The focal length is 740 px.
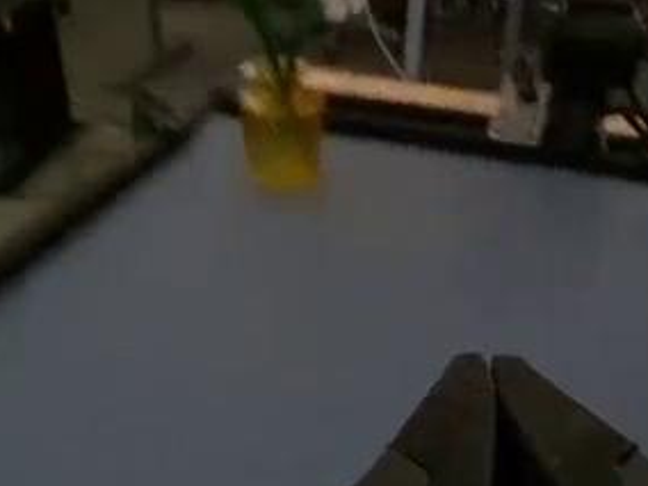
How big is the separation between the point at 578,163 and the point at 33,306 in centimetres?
48.6

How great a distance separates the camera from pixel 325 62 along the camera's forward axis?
3582mm

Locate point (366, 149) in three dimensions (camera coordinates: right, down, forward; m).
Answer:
(0.044, -0.092, 0.733)

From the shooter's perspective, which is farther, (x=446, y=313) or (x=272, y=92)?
(x=272, y=92)

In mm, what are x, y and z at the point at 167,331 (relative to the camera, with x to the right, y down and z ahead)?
(-96, 57, 483)

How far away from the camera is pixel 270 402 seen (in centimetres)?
42.5

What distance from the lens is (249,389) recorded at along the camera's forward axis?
0.43m

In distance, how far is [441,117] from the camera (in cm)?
77.6

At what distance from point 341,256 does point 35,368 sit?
0.22 metres

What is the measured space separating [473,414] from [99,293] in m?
0.47

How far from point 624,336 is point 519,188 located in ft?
0.73

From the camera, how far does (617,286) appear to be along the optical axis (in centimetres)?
52.3

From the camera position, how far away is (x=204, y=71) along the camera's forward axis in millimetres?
3485

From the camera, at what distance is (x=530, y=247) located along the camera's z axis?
1.877ft

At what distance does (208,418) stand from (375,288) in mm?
160

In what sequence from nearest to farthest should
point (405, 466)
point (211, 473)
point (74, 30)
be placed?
point (405, 466), point (211, 473), point (74, 30)

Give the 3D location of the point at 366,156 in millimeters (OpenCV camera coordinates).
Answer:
(43, -83, 717)

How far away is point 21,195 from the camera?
2443mm

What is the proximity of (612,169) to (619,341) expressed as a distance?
0.875 feet

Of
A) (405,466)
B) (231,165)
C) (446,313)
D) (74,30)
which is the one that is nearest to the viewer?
(405,466)

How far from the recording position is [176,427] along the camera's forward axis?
410 millimetres

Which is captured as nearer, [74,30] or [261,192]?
[261,192]

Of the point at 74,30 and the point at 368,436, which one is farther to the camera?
the point at 74,30
